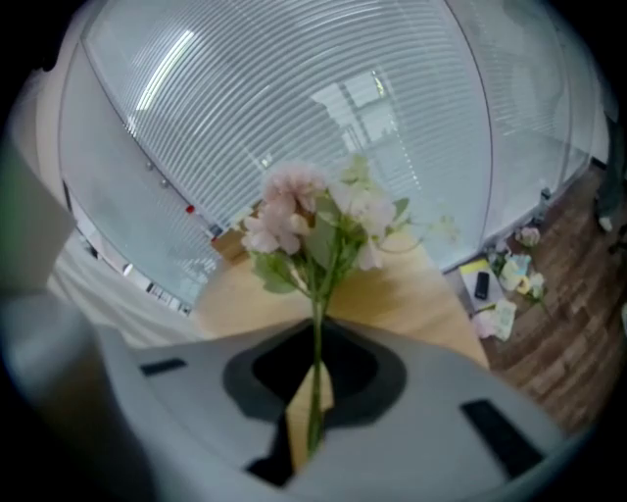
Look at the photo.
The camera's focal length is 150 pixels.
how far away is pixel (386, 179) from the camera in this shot 40.5 centimetres
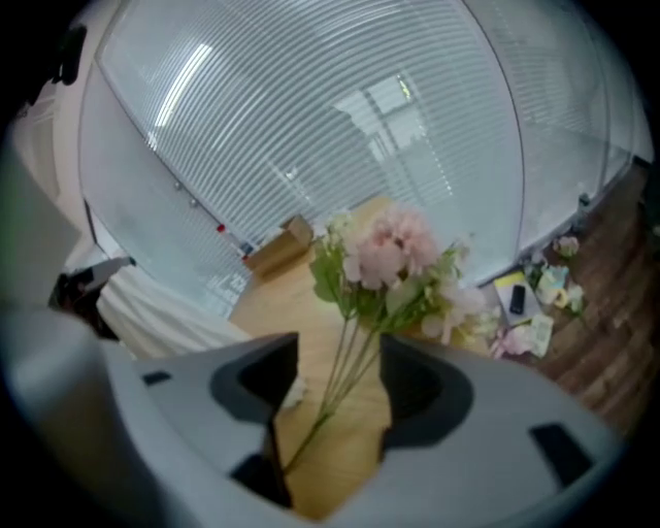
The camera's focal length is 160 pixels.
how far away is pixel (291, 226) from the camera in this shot 40.7 centimetres
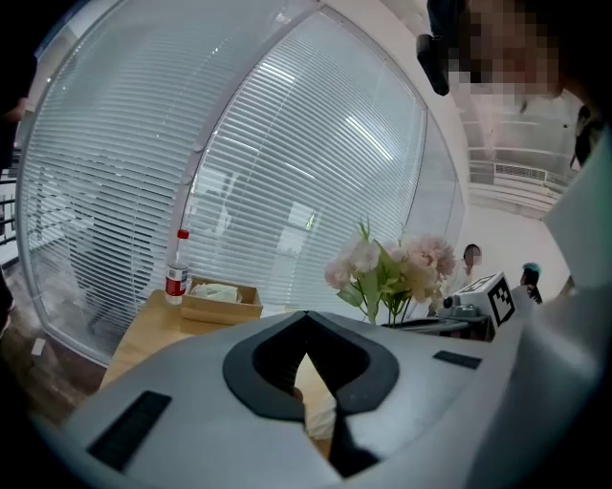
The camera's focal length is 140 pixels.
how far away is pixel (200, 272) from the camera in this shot 41.8 centimetres
